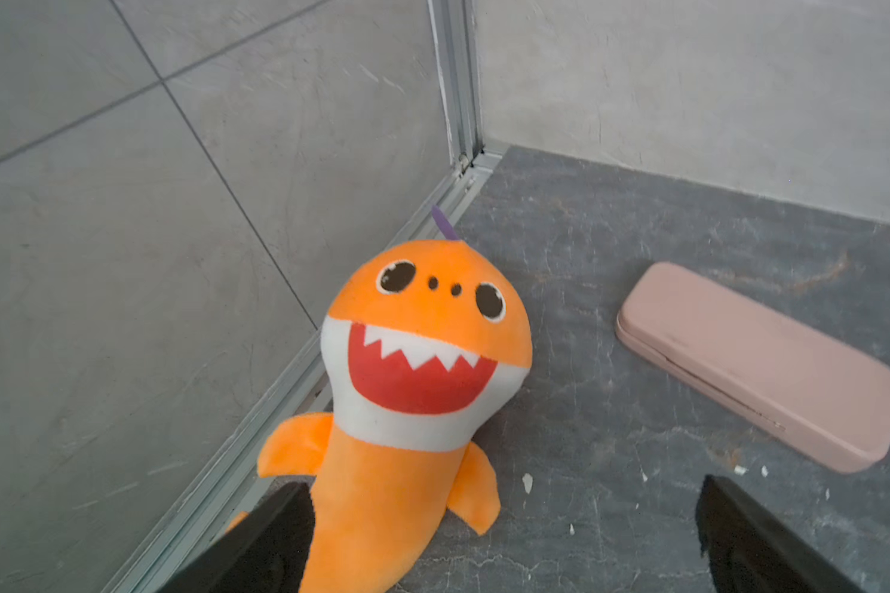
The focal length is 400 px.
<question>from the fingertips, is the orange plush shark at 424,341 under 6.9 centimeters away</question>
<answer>nope</answer>
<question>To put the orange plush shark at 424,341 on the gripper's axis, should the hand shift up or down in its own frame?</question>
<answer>down</answer>
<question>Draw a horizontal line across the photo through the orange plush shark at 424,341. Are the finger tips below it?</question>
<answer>yep</answer>
